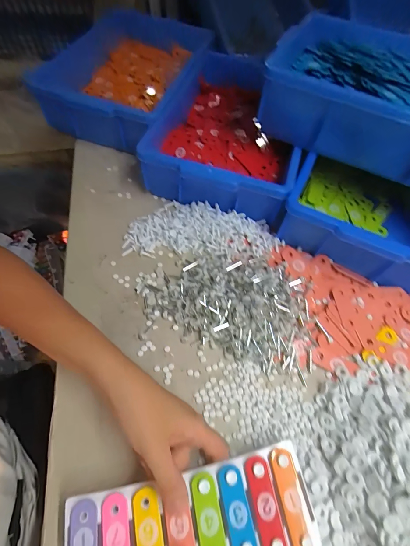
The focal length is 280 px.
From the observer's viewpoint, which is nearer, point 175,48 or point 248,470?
point 248,470

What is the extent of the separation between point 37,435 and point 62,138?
88.3 centimetres

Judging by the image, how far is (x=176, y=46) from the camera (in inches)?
24.49

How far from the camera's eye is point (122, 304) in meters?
0.394

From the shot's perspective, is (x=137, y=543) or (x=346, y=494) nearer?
(x=137, y=543)

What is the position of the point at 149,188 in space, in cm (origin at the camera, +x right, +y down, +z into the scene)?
(-9.7, -14.7, 48.8)

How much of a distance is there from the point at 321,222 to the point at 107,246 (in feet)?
1.041

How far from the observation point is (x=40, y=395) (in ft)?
1.340

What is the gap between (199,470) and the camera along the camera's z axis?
27.9 cm

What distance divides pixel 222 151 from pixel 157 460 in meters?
0.462

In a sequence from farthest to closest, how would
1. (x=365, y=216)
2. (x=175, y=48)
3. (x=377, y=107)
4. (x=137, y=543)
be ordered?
(x=175, y=48), (x=365, y=216), (x=377, y=107), (x=137, y=543)

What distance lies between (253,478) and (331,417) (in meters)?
0.120

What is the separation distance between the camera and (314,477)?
0.299 m

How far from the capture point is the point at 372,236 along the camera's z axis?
36.9 centimetres

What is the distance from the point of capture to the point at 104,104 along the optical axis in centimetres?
43.9

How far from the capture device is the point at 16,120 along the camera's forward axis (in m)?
0.984

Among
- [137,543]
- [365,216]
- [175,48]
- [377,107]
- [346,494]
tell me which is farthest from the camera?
[175,48]

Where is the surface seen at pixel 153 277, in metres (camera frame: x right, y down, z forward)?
(-0.078, 0.006, 0.420)

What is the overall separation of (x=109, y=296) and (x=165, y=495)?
0.246 metres

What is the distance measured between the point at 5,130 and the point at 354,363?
1248 millimetres

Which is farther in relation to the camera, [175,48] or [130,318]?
[175,48]

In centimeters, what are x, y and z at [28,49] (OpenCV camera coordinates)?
(-72.5, -91.7, 114.6)

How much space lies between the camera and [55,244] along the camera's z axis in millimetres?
1021
